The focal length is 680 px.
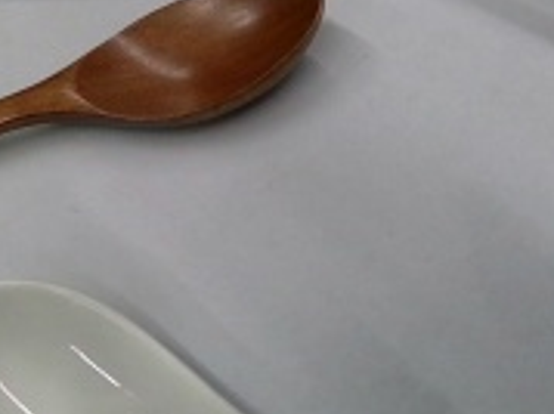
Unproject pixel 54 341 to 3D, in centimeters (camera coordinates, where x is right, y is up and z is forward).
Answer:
(-4.1, -2.5, 12.3)

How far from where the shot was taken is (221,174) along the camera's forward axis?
0.160 m

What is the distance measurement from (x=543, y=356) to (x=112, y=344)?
0.259ft

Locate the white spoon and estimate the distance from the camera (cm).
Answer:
(88, 412), 11.9 cm

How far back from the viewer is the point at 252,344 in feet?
0.448

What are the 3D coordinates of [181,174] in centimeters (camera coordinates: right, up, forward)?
(-2.3, 0.8, 16.1)

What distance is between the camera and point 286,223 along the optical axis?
0.498 feet

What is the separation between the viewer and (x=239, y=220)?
15.3 cm

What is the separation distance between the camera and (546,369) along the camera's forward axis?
133 mm

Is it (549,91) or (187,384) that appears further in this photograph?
(549,91)

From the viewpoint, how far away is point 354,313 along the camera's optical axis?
14.0 centimetres

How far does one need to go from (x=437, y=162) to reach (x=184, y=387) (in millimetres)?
78

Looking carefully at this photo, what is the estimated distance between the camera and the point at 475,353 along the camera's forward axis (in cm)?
13.5

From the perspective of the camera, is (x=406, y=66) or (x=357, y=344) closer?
(x=357, y=344)

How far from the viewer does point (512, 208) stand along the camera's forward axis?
0.497ft

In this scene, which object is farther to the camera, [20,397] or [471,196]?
[471,196]

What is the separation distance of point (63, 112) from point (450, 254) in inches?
3.72

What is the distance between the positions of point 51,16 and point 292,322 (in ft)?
0.399
